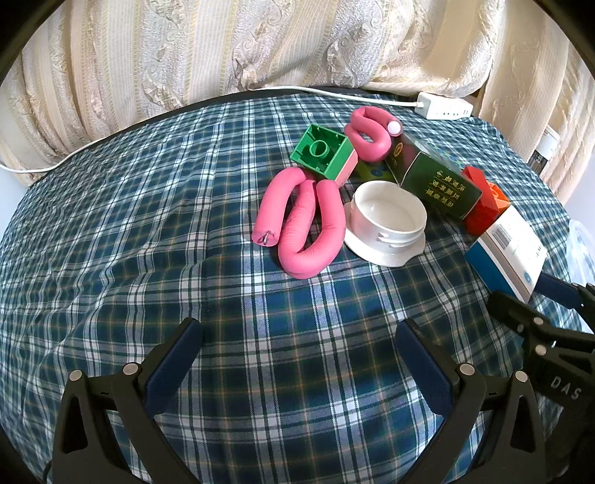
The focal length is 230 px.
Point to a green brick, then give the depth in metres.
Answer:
(324, 155), 0.142 metres

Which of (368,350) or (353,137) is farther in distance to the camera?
(353,137)

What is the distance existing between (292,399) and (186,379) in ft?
0.18

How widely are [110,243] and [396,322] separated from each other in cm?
22.2

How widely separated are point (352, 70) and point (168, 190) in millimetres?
339

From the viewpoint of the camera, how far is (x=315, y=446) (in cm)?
7.9

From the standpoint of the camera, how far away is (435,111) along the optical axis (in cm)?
29.1

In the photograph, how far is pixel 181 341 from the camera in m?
0.08

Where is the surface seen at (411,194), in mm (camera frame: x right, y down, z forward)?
(78, -40, 142)

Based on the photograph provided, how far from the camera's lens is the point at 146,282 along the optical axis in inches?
4.81

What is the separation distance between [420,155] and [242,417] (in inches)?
6.98

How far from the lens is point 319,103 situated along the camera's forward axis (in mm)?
301

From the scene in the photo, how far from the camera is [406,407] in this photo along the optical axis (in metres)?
0.09

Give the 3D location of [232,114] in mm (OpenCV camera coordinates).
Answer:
(-95, -199, 278)

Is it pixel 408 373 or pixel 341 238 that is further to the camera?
pixel 341 238

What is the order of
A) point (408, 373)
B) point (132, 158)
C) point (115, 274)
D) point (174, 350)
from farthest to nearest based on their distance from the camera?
point (132, 158)
point (115, 274)
point (408, 373)
point (174, 350)

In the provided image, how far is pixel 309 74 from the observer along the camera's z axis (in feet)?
1.04

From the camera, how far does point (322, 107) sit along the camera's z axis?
11.39 inches
